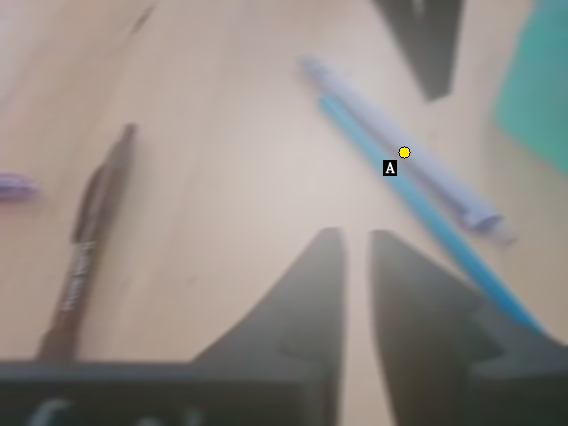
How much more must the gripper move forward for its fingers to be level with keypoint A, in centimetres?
I'd say 14.8 cm.
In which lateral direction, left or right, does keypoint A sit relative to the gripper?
The answer is right.
